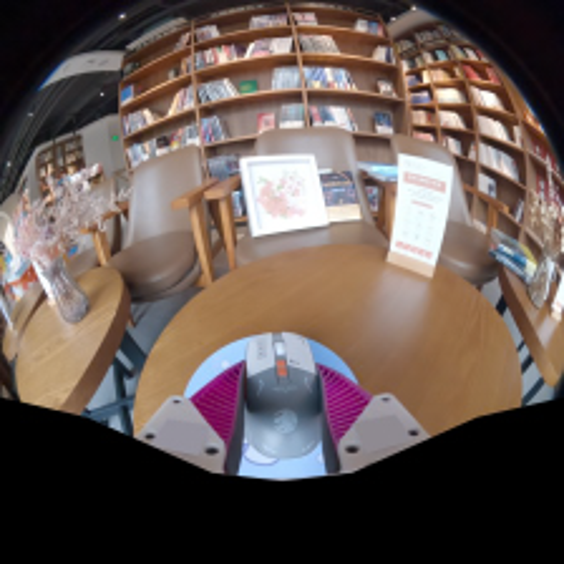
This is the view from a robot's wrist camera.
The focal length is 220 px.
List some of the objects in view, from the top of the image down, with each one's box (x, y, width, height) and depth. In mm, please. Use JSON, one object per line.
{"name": "book", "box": [375, 111, 18, 22], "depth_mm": 1349}
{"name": "book", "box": [257, 113, 17, 20], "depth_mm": 1533}
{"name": "brown leather chair", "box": [229, 128, 159, 139], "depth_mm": 812}
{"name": "brown leather chair", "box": [103, 146, 114, 156], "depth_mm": 777}
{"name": "white framed picture", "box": [239, 154, 88, 83], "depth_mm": 751}
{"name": "white sign stand", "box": [388, 154, 65, 123], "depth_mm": 297}
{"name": "book", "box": [320, 171, 43, 51], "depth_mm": 808}
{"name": "blue round mouse pad", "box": [184, 337, 174, 141], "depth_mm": 155}

